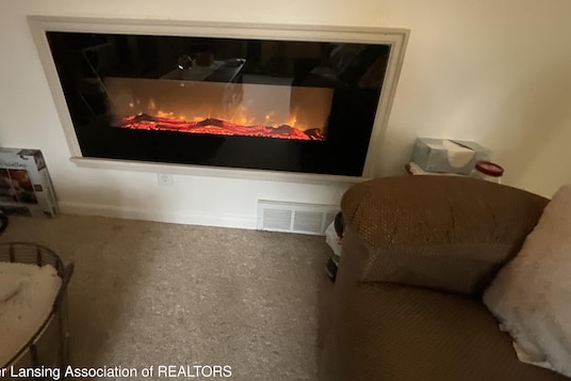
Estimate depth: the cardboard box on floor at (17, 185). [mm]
About 1538 millimetres.
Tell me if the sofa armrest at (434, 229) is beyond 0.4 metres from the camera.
Yes
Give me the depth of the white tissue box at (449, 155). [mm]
Roughly 1237 millimetres.
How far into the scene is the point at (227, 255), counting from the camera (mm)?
The point at (227, 255) sits about 1457 millimetres away.
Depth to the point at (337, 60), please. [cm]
The depth is 122.9 centimetres.
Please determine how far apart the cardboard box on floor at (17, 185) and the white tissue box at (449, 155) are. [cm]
I get 163.7 centimetres.
